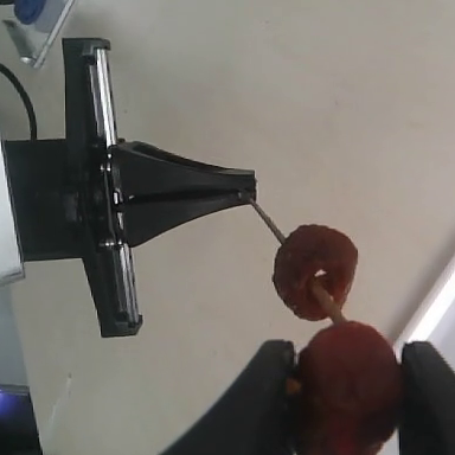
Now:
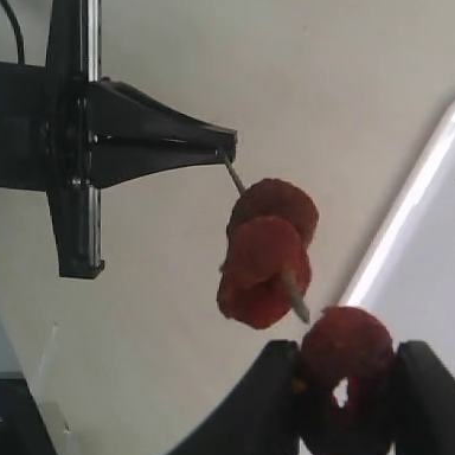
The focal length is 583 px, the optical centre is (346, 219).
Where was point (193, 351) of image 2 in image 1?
hidden
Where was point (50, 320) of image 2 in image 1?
[66, 369]
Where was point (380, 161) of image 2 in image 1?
[401, 268]
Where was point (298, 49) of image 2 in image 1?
[329, 129]
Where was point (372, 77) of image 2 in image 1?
[401, 173]
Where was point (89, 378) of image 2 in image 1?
[93, 441]
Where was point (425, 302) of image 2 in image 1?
hidden
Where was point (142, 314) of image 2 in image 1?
[150, 384]
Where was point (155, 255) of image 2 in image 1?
[170, 323]
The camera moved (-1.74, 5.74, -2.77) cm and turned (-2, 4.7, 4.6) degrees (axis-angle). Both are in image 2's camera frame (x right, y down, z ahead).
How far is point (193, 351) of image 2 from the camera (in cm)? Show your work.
Same point in image 1: hidden, so can't triangulate
Depth by eye ≈ 48.3 cm
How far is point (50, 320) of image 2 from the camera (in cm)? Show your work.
Same point in image 1: (66, 369)
Lens distortion: small
With the camera's turn undone = (66, 369) rotated by (2, -4.7, -4.6) degrees = (20, 378)
Disparity in y = 378 - 320 = 58 px
Pixels from centre = 378 - 219 = 159 px
Depth = (focal length · move down - pixels from centre · move ahead) / disparity = (583 · 5.74 - 159 · (-2.77)) / 58 = (3346.42 - (-440.43)) / 58 = 3786.85 / 58 = 65.3 cm
